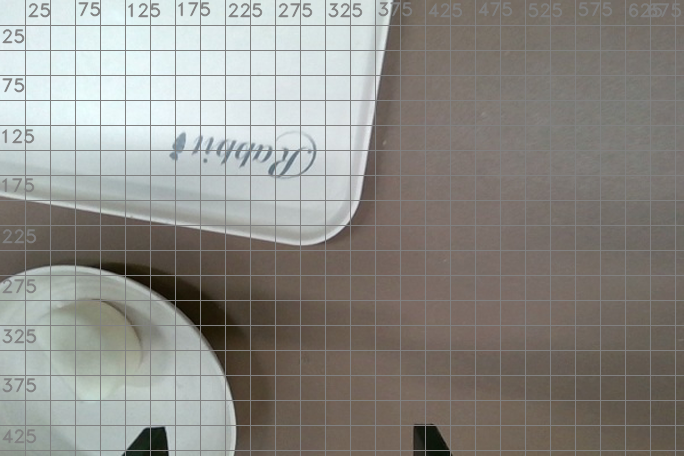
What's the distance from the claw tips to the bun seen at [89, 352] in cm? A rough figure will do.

Something like 16 cm.

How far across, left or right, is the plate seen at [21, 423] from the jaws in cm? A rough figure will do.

I'd say 21 cm left.

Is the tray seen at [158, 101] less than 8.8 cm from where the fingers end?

Nope

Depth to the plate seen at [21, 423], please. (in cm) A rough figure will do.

It's about 33 cm away.

